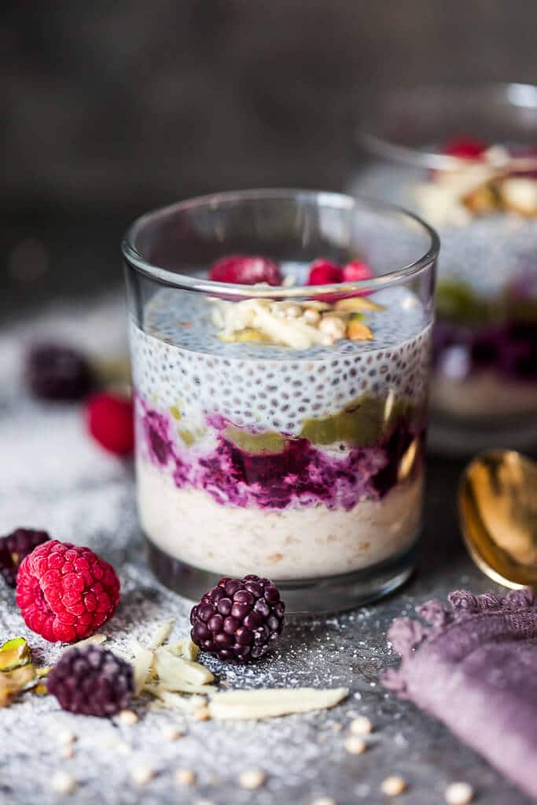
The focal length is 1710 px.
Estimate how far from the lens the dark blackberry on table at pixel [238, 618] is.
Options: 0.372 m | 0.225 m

0.372 m

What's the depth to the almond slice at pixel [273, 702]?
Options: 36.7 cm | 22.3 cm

36.7 cm

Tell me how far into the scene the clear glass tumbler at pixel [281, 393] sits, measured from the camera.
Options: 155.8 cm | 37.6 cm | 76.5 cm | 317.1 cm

37.6 cm

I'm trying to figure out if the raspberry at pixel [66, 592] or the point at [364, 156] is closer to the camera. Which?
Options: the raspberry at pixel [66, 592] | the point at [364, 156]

the raspberry at pixel [66, 592]

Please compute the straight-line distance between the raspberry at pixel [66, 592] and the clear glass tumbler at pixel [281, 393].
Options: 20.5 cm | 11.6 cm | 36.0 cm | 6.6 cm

6.6 cm

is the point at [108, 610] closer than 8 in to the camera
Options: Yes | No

No

